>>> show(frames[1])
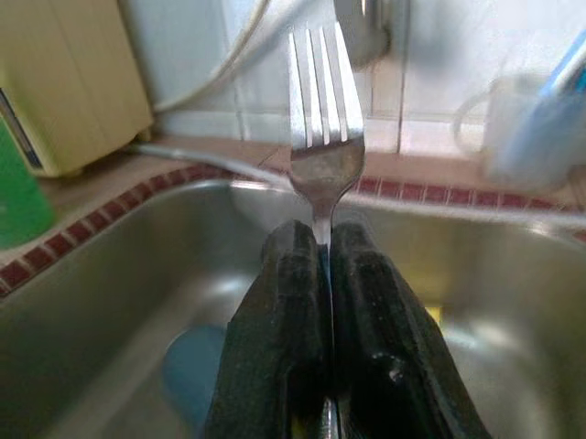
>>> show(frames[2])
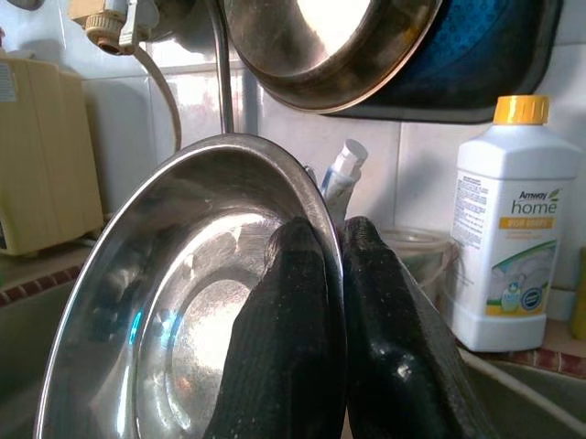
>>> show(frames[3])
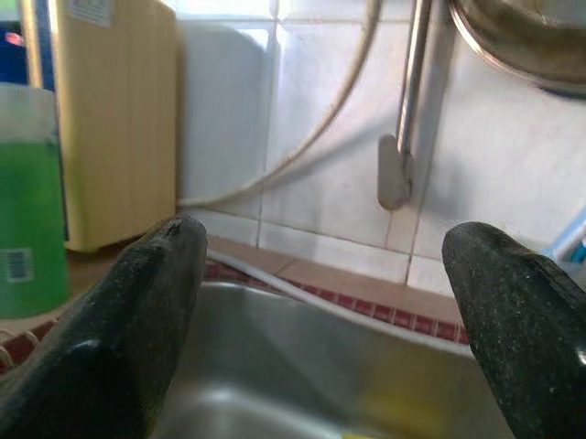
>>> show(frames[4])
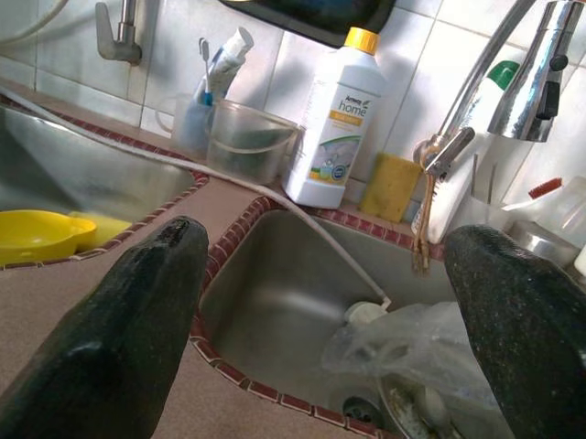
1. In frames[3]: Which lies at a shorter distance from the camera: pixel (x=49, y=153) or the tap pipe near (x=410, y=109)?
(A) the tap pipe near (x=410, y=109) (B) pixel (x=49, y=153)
(B)
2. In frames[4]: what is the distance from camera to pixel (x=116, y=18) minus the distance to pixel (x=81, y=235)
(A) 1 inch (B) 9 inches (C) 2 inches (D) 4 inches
(D)
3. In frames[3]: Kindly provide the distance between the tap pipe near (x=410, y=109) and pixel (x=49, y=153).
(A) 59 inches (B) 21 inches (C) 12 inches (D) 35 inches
(C)
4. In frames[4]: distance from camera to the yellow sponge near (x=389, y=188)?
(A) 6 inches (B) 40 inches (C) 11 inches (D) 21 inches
(D)
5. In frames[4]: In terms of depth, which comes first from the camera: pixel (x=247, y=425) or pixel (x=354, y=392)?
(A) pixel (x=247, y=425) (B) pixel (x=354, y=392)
(A)
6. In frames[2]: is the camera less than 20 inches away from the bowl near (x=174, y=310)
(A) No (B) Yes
(B)
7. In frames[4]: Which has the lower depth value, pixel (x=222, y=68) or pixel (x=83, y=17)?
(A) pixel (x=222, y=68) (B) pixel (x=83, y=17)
(A)
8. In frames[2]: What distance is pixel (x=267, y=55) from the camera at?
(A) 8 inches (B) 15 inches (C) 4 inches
(B)
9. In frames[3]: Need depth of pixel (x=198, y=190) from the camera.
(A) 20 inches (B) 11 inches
(A)
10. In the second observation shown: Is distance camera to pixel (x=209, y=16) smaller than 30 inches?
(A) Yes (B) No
(A)
